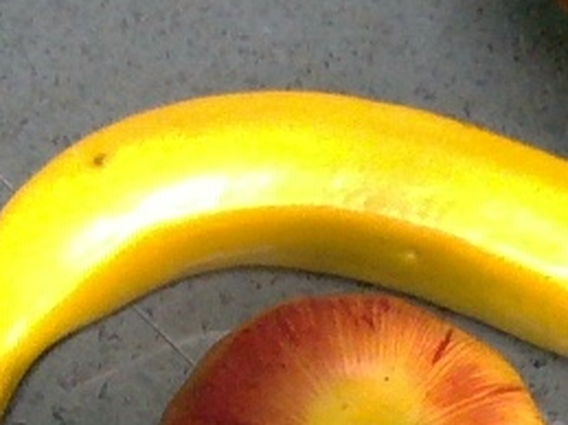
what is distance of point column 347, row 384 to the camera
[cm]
around 14 cm
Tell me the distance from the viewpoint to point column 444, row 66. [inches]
around 10 in
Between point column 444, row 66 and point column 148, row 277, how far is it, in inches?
around 5 in
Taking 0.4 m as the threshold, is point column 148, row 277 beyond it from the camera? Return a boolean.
false
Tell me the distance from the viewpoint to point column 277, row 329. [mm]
around 141 mm
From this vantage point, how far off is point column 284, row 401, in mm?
around 133 mm
